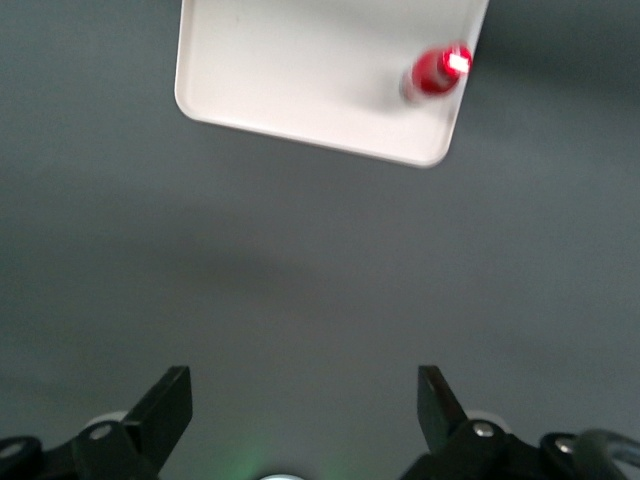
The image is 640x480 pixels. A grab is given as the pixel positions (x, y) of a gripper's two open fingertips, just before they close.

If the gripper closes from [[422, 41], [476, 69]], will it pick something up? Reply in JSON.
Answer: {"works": true}

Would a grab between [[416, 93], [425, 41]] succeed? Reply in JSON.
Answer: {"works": false, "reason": "slips"}

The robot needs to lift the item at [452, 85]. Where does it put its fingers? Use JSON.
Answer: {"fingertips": [[427, 100], [462, 38]]}

